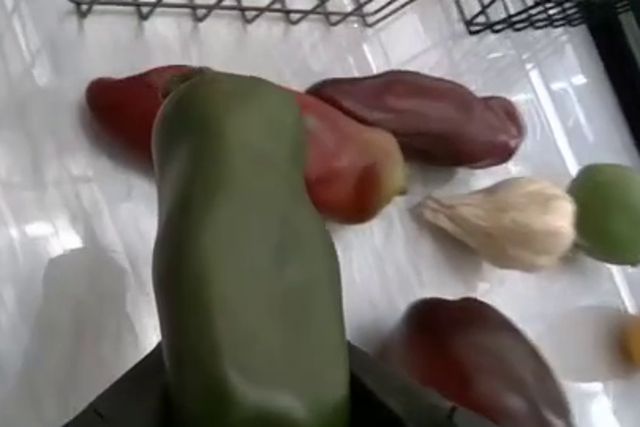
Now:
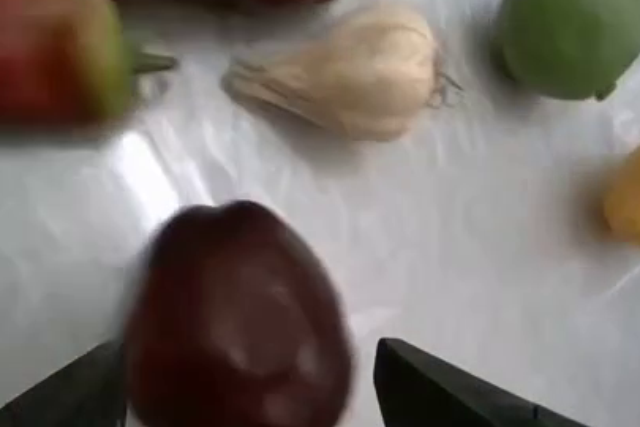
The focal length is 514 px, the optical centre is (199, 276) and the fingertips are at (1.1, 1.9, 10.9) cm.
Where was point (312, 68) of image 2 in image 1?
[492, 213]
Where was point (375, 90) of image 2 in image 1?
[541, 237]
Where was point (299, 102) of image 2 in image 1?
[475, 234]
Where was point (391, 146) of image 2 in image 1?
[517, 273]
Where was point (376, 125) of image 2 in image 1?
[534, 260]
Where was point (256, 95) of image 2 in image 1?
[436, 222]
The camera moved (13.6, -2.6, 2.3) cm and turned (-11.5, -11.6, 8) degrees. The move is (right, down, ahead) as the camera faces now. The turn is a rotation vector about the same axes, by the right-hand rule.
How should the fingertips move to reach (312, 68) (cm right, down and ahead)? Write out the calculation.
Match in image 1: (492, 213)
Lens distortion: small
Without the rotation = (492, 213) rotated by (11.5, 11.6, -8) degrees = (652, 26)
Disparity in x = 652 - 312 = 340 px
Pixels from centre = 652 - 199 = 453 px
Depth = (focal length · move right - pixels from centre · move ahead) / disparity = (514 · 13.6 - 453 · 2.3) / 340 = (6990.4 - 1041.9) / 340 = 5948.5 / 340 = 17.5 cm
Right of the camera = (x - centre x) · depth / focal length = (312 - 199) · 17.5 / 514 = 3.8 cm
Down from the camera = (y - centre y) · depth / focal length = (68 - 276) · 17.5 / 514 = -7.1 cm
Offset = (right, down, depth) - fingertips = (3.8, -7.1, 17.5) - (1.1, 1.9, 10.9) = (2.7, -9.0, 6.6) cm
Between the fingers? no
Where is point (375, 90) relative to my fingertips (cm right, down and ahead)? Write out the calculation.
Match in image 1: (541, 237)
Lens distortion: small
Without the rotation = (541, 237) rotated by (11.5, 11.6, -8) degrees = (722, 44)
Disparity in x = 722 - 375 = 347 px
Pixels from centre = 722 - 199 = 523 px
Depth = (focal length · move right - pixels from centre · move ahead) / disparity = (514 · 13.6 - 523 · 2.3) / 347 = (6990.4 - 1202.9) / 347 = 5787.5 / 347 = 16.7 cm
Right of the camera = (x - centre x) · depth / focal length = (375 - 199) · 16.7 / 514 = 5.7 cm
Down from the camera = (y - centre y) · depth / focal length = (90 - 276) · 16.7 / 514 = -6.0 cm
Offset = (right, down, depth) - fingertips = (5.7, -6.0, 16.7) - (1.1, 1.9, 10.9) = (4.6, -7.9, 5.8) cm
Between the fingers? no
